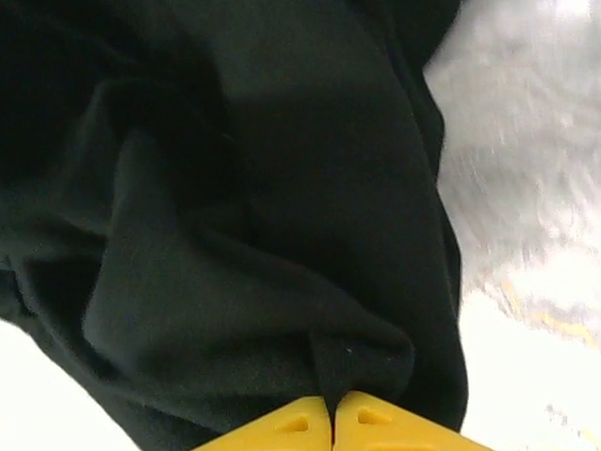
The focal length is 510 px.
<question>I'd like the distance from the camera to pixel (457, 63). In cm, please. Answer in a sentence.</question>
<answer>I'd say 18.9 cm.</answer>
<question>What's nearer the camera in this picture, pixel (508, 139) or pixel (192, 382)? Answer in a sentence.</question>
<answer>Pixel (192, 382) is closer.</answer>
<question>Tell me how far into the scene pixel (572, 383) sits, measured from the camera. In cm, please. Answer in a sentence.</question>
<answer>The depth is 18.6 cm.</answer>
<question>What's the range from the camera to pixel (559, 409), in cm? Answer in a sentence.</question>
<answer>It's roughly 18.9 cm from the lens.</answer>
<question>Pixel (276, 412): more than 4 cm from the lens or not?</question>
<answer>yep</answer>
